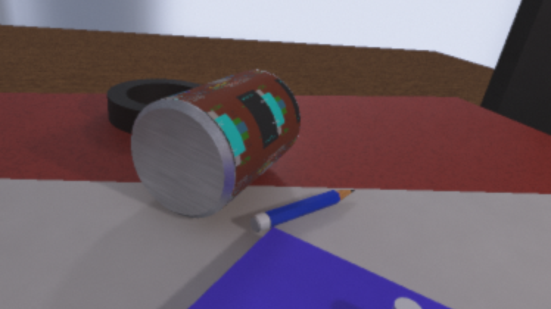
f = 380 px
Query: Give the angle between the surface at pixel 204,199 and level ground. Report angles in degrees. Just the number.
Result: 90
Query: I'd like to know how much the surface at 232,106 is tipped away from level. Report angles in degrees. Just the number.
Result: 29
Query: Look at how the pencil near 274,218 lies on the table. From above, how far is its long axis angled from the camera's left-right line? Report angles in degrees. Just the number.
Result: 39
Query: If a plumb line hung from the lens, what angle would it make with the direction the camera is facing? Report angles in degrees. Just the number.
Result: 65
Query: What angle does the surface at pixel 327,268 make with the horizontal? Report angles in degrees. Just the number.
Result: 0
